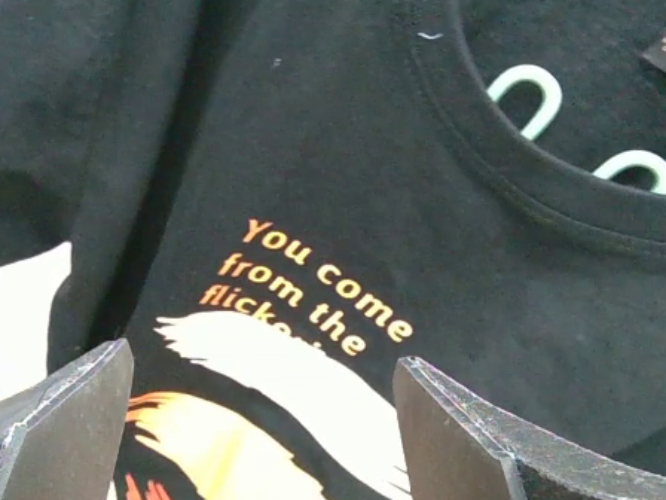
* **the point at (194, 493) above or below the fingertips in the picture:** below
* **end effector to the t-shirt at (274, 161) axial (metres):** 0.102
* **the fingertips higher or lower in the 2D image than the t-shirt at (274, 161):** lower
